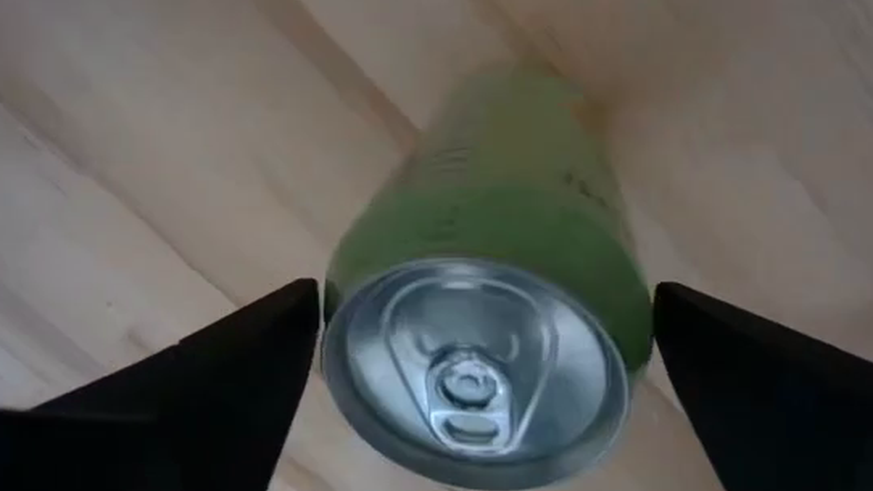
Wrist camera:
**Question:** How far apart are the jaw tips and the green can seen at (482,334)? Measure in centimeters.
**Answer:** 1.9 cm

